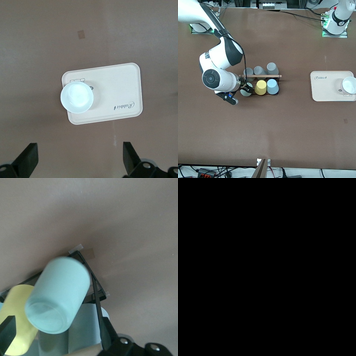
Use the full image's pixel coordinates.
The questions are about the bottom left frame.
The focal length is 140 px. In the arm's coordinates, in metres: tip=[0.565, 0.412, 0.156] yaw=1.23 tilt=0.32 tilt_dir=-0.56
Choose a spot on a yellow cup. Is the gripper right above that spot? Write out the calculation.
Yellow cup: at (17, 302)
Spot straight below the gripper: (59, 317)
Error right in the image ≈ -0.065 m
Error up in the image ≈ -0.008 m (as if seen from straight overhead; perspective puts the point's pixel above the landing spot)
Image right, in the arm's axes = (cos(yaw), sin(yaw)) = (cos(1.23), sin(1.23)) = (0.334, 0.942)
Image up, in the arm's axes = (-sin(yaw), cos(yaw)) = (-0.942, 0.334)
Move = error right × image right + error up × image up = -0.065 × (0.334, 0.942) + (-0.008) × (-0.942, 0.334) = (-0.014, -0.064) m
New position = tip + move = (0.565, 0.412) + (-0.014, -0.064) = (0.551, 0.348) m
Distance to move = √((-0.014)² + (-0.064)²) = 0.066 m
Lined up (within 0.02 m)? 0.066 ≥ 0.02, so no
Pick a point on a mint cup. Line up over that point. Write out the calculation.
Mint cup: at (58, 294)
Spot straight below the gripper: (59, 317)
Error right in the image ≈ -0.001 m
Error up in the image ≈ 0.024 m
Image right, in the arm's axes = (cos(yaw), sin(yaw)) = (cos(1.23), sin(1.23)) = (0.334, 0.942)
Image up, in the arm's axes = (-sin(yaw), cos(yaw)) = (-0.942, 0.334)
Move = error right × image right + error up × image up = -0.001 × (0.334, 0.942) + 0.024 × (-0.942, 0.334) = (-0.023, 0.007) m
New position = tip + move = (0.565, 0.412) + (-0.023, 0.007) = (0.542, 0.419) m
Distance to move = √((-0.023)² + 0.007²) = 0.024 m
Lined up already (within 0.02 m)? 0.024 ≥ 0.02, so no
